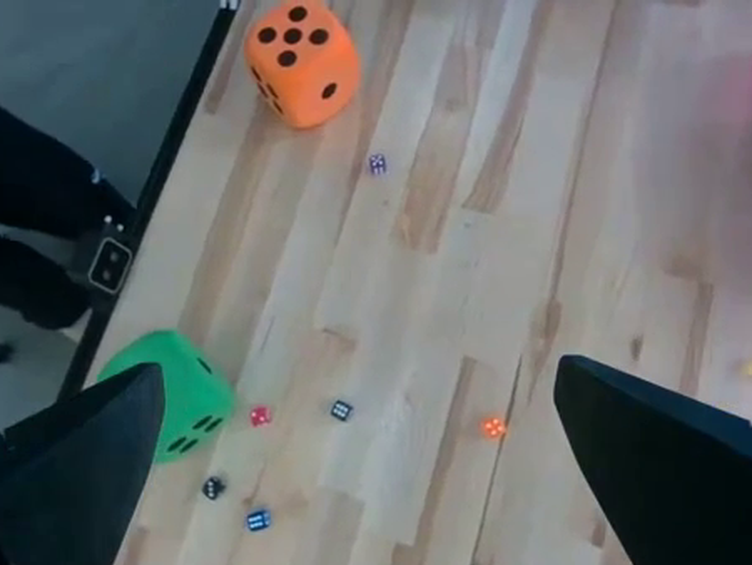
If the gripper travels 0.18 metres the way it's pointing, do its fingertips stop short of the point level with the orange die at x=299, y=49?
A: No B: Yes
B
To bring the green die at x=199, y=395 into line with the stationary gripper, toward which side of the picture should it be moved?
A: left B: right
B
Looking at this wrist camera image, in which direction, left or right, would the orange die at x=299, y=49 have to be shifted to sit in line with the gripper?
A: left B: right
B
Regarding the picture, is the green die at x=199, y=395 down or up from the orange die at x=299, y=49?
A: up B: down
B
